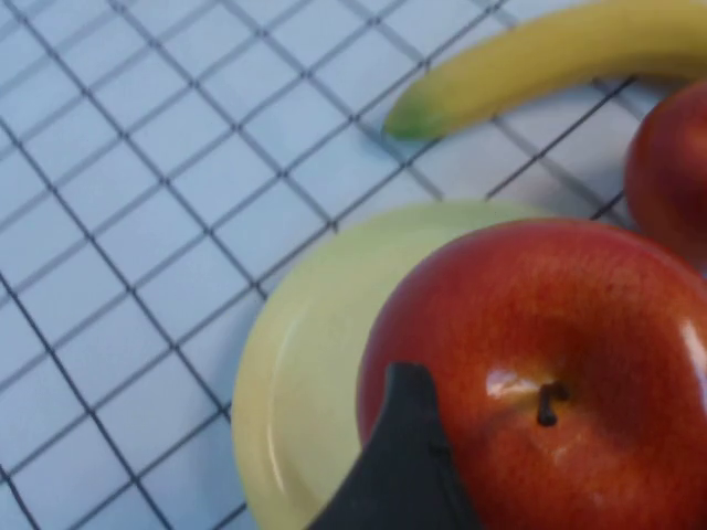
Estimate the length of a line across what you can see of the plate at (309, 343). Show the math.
Real span ≈ 14.9 cm
Edges: (240, 476), (449, 201)
Span in the image = √((449 − 240)² + (476 − 201)²) = 345 px
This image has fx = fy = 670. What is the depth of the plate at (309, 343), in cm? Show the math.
Depth = focal length × real span / span in the image = 670 × 14.9 / 345 = 28.9 cm
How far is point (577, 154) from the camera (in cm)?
31.7
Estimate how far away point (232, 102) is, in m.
0.359
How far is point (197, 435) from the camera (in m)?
0.300
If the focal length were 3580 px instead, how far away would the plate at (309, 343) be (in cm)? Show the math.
Depth = focal length × real span / span in the image = 3580 × 14.9 / 345 = 154.6 cm
